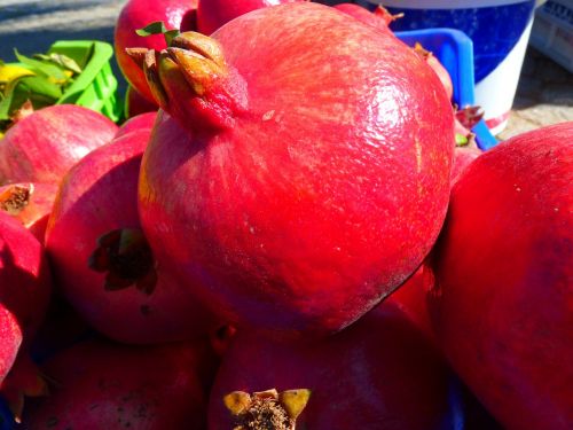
Prompt: depth from camera for the spot at pixel (381, 69)
Measure in mm.
Response: Estimated at 341 mm.

Prompt: how far the pomegranate at (117, 252) from the spot at pixel (381, 69)
Measure in mm.
Response: I'd say 141 mm.

Prompt: what is distance of the pomegranate at (117, 252) to the camera
Measure in mm.
Response: It's roughly 389 mm from the lens.

Prompt: From the camera, how far is the spot at pixel (276, 290), in mm?
Response: The depth is 340 mm.

